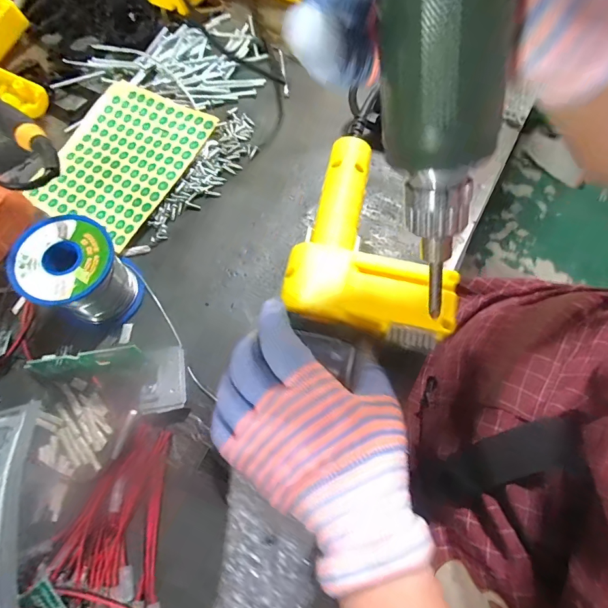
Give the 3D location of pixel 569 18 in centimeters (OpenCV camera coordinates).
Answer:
(8.8, -9.5, 12.6)

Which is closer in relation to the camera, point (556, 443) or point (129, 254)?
point (556, 443)

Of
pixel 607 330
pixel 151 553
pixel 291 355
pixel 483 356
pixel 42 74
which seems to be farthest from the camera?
pixel 42 74

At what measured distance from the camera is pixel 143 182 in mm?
337

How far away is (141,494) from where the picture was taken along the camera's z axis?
0.841 feet

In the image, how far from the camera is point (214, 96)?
1.243 feet

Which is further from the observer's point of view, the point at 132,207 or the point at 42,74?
the point at 42,74

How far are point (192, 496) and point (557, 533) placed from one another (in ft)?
0.829

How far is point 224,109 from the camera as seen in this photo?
374 millimetres

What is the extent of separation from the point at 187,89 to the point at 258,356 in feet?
0.999

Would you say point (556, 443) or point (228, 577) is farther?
point (556, 443)

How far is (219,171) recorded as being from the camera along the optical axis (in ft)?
1.138

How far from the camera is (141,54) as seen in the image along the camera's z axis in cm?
39.0

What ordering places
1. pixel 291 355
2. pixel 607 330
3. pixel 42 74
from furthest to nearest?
pixel 42 74, pixel 607 330, pixel 291 355

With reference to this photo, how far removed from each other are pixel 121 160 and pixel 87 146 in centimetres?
4.4

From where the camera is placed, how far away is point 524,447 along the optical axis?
0.886ft

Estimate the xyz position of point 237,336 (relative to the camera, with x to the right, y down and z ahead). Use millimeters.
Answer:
(-52, 25, 292)

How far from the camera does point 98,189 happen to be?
343mm

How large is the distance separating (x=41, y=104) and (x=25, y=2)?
164mm

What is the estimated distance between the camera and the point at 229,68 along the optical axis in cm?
38.9

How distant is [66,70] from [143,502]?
1.423ft

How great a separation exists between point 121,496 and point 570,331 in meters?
0.360

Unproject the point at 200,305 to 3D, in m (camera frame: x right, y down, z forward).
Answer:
(-0.082, 0.001, 0.299)
